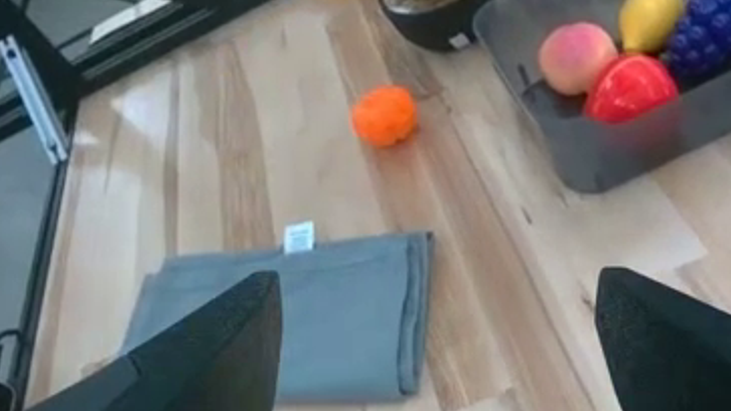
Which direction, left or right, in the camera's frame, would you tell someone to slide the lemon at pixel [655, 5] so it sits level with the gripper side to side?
Left.
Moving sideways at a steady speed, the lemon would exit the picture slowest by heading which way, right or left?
Left.
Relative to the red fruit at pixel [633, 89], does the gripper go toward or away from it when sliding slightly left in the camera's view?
Away from.
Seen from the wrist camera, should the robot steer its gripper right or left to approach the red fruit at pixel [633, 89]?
Right.
